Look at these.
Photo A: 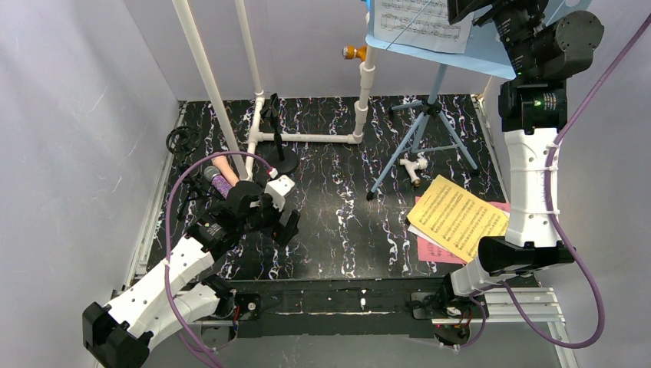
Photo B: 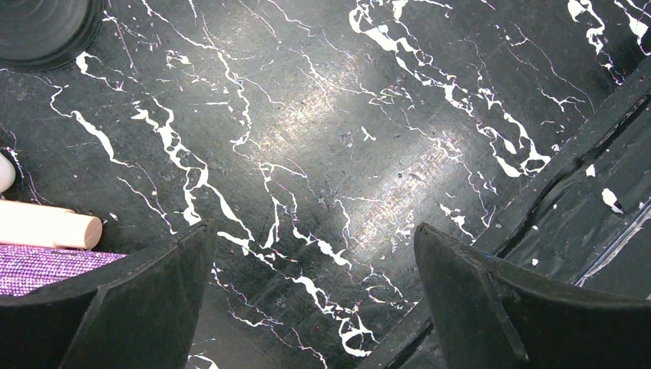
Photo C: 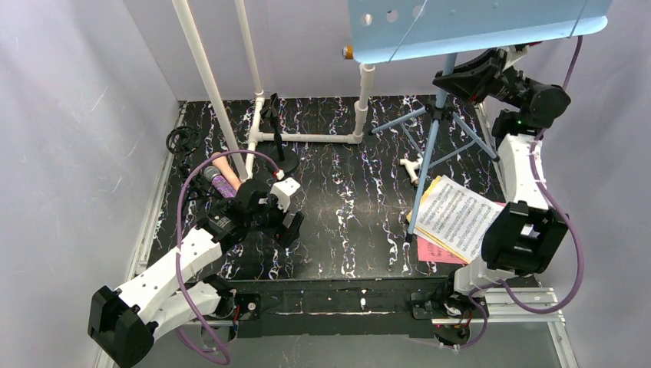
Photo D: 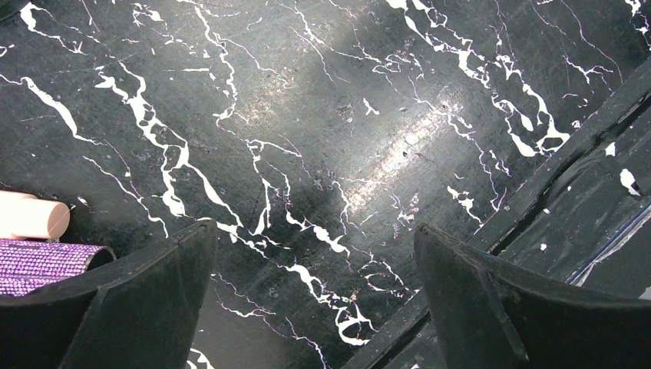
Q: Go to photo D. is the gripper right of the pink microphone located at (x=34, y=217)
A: yes
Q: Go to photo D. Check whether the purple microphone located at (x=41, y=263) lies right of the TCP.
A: no
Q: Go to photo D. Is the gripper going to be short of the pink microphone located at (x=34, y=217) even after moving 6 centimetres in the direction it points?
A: no
